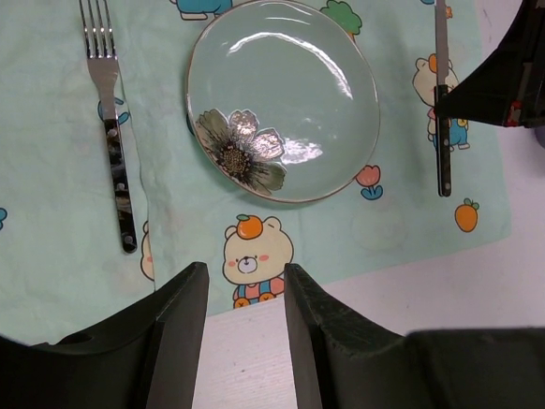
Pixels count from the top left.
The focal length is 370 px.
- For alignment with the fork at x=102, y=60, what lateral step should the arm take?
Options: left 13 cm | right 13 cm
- left 13 cm
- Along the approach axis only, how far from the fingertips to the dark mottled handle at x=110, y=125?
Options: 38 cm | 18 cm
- 18 cm
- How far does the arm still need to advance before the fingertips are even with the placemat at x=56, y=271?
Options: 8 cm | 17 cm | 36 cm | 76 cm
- 8 cm
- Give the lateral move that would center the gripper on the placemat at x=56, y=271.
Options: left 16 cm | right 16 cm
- left 16 cm
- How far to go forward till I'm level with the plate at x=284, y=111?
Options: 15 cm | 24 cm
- 24 cm
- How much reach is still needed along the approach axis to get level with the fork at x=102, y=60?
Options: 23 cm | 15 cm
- 23 cm
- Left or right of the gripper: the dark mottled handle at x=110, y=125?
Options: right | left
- left
